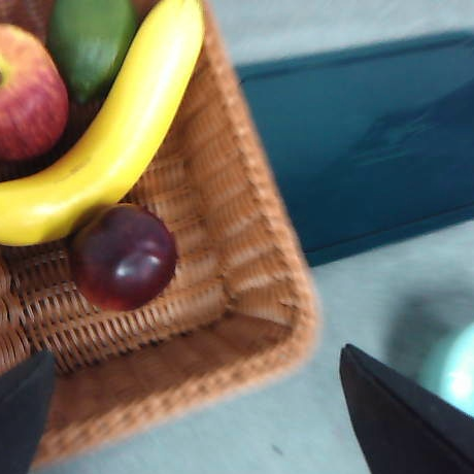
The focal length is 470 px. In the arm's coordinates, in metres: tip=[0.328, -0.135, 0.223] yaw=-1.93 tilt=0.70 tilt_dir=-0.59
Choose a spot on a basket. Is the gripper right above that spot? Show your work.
Basket: pixel (274, 310)
Where the gripper would land: (154, 381)
Gap right in the picture ≈ 0.070 m
Gap up in the picture ≈ 0.040 m
Picture right, in the arm's axes = (cos(yaw), sin(yaw)) = (cos(-1.93), sin(-1.93)) = (-0.352, -0.936)
Picture up, in the arm's axes = (-sin(yaw), cos(yaw)) = (0.936, -0.352)
Move = gap right × picture right + gap up × picture up = 0.070 × (-0.352, -0.936) + 0.040 × (0.936, -0.352) = (0.013, -0.080) m
Target = tip + move = (0.328, -0.135) + (0.013, -0.080) = (0.341, -0.215) m
Distance to move = √(0.013² + (-0.080)²) = 0.081 m
Lined up (within 0.02 m)? 0.081 ≥ 0.02, so no
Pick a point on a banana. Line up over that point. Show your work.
Banana: pixel (90, 155)
Where the gripper would land: (154, 381)
Gap right in the picture ≈ -0.042 m
Gap up in the picture ≈ 0.128 m
Picture right, in the arm's axes = (cos(yaw), sin(yaw)) = (cos(-1.93), sin(-1.93)) = (-0.352, -0.936)
Picture up, in the arm's axes = (-sin(yaw), cos(yaw)) = (0.936, -0.352)
Move = gap right × picture right + gap up × picture up = -0.042 × (-0.352, -0.936) + 0.128 × (0.936, -0.352) = (0.135, -0.006) m
Target = tip + move = (0.328, -0.135) + (0.135, -0.006) = (0.463, -0.141) m
Distance to move = √(0.135² + (-0.006)²) = 0.135 m
Lined up to begin with (within 0.02 m)? 0.135 ≥ 0.02, so no
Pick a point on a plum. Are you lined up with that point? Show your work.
Plum: pixel (125, 257)
Where the gripper would land: (154, 381)
Gap right in the picture ≈ -0.019 m
Gap up in the picture ≈ 0.061 m
Picture right, in the arm's axes = (cos(yaw), sin(yaw)) = (cos(-1.93), sin(-1.93)) = (-0.352, -0.936)
Picture up, in the arm's axes = (-sin(yaw), cos(yaw)) = (0.936, -0.352)
Move = gap right × picture right + gap up × picture up = -0.019 × (-0.352, -0.936) + 0.061 × (0.936, -0.352) = (0.064, -0.004) m
Target = tip + move = (0.328, -0.135) + (0.064, -0.004) = (0.392, -0.139) m
Distance to move = √(0.064² + (-0.004)²) = 0.064 m
Lined up (within 0.02 m)? 0.064 ≥ 0.02, so no
